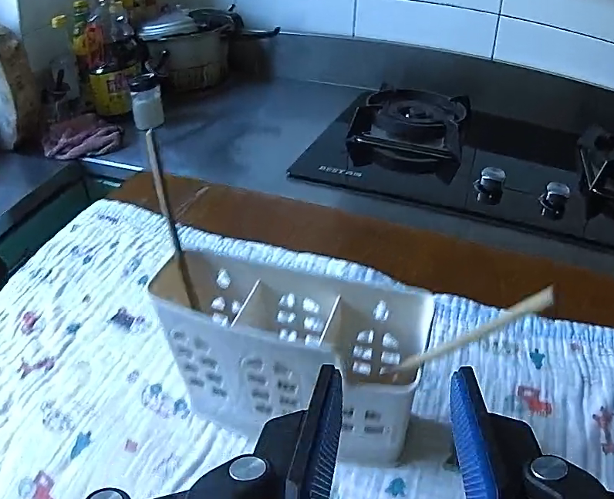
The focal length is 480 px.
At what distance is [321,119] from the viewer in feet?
3.10

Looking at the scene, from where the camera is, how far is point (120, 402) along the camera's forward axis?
41.4 centimetres

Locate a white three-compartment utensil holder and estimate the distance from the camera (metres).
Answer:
[293,355], 0.291 metres

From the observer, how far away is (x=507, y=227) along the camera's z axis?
64.8 cm

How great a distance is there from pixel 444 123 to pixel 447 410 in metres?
0.57

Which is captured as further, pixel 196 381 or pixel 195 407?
pixel 195 407

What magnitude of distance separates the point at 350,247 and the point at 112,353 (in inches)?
12.27

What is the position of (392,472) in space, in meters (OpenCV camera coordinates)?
(0.064, 0.180, 0.350)

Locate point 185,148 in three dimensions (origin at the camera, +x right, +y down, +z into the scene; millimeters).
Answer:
(-231, -186, 857)

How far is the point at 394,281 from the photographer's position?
52.4cm

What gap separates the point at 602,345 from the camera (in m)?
0.44

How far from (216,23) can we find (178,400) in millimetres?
868

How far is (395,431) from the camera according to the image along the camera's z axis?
32.5 centimetres

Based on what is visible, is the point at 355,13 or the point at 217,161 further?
the point at 355,13

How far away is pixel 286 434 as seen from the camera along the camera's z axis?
9.1 cm

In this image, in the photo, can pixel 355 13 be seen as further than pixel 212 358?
Yes

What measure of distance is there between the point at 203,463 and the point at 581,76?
1028 millimetres

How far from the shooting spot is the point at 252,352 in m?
0.30
